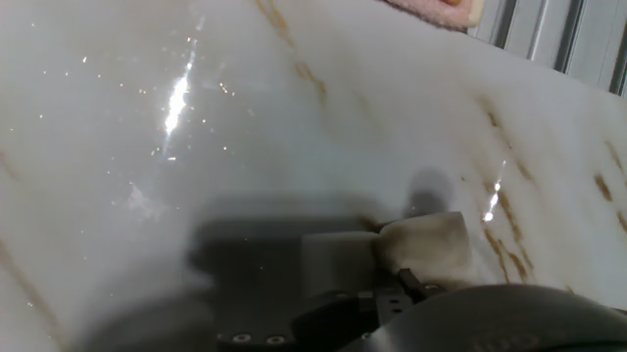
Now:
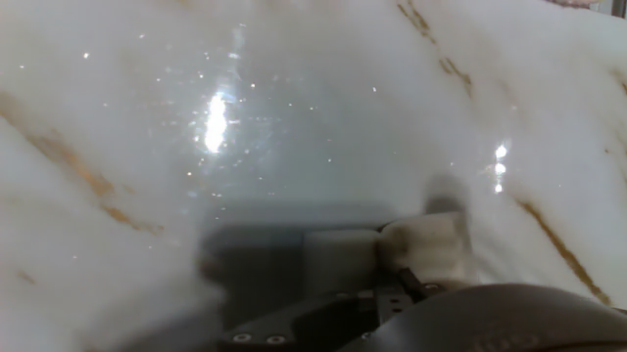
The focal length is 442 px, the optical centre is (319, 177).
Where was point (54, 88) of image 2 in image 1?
out of view
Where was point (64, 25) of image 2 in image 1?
out of view
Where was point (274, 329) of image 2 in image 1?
on the gripper
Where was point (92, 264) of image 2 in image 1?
out of view
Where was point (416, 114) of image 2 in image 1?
[261, 115]
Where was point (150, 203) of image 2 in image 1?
out of view
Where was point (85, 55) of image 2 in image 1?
out of view
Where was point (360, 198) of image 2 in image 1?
[186, 195]
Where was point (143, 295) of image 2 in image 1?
out of view
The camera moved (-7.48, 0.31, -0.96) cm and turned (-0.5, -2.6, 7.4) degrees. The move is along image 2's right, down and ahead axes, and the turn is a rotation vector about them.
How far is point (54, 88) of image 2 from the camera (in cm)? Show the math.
Same point in image 1: out of view, so can't triangulate
Estimated depth ≈ 20.0 cm
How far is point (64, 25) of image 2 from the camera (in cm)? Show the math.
Same point in image 1: out of view, so can't triangulate
Estimated depth ≈ 20.0 cm
